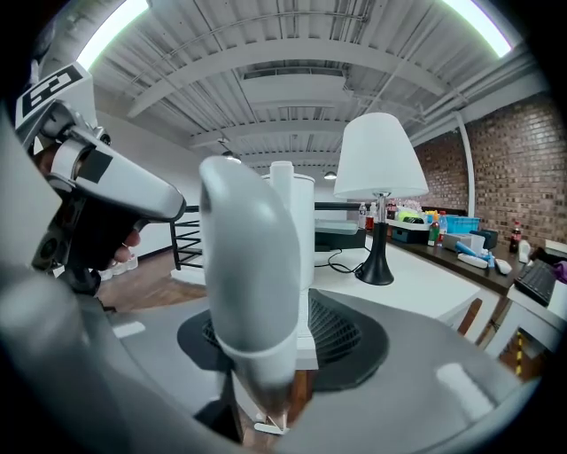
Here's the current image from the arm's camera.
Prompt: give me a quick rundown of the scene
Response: Fisheye view of an indoor workspace with a white ceiling, exposed beams and bright strip lights. A blurry grey gripper part fills the middle foreground, with a white table and a shaded lamp behind it. On the right, a cluttered counter with bottles and a keyboard runs along a brick wall.

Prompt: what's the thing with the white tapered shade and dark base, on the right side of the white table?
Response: a table lamp

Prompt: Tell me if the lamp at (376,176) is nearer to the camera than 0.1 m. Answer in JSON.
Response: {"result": false}

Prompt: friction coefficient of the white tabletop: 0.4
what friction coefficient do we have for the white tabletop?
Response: The white tabletop's friction coefficient is 0.4.

